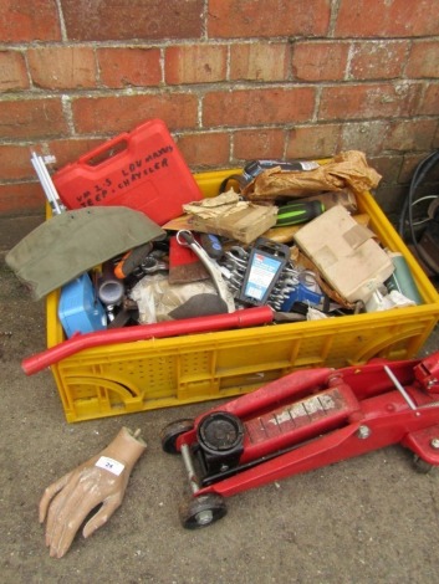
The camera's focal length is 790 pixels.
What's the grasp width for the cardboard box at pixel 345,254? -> Around 11cm across.
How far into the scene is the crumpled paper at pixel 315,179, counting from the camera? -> About 142cm.
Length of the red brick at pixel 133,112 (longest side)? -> 22cm.
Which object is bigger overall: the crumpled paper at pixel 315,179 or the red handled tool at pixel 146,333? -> I think the red handled tool.
